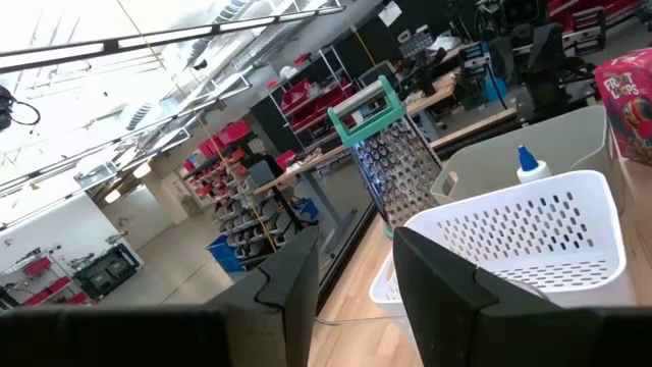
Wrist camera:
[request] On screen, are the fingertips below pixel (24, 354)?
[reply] No.
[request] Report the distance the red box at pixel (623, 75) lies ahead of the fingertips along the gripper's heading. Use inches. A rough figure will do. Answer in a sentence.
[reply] The axial distance from the jaws to the red box at pixel (623, 75) is 11 in.
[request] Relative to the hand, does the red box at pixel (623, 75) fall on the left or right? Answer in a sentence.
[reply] Aligning the TCP with the red box at pixel (623, 75) requires a shift to the right.
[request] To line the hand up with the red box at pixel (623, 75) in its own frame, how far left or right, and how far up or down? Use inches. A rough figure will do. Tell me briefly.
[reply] Shift 12 in right and 2 in up.
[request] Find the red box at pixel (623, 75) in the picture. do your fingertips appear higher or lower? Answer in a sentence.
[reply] In the picture, the fingertips appear lower than the red box at pixel (623, 75).
